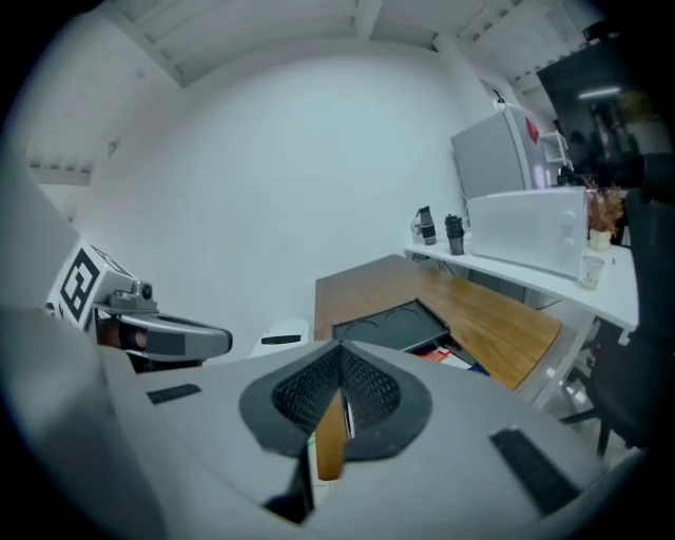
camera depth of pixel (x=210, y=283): 0.976 m.
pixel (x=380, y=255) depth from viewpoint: 1.092 m.
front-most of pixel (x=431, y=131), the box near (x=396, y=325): The box near (x=396, y=325).
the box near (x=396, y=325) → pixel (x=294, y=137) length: 1.163 m.
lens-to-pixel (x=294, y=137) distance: 0.849 m.
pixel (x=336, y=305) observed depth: 0.662 m.
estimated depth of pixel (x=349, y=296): 0.702 m.
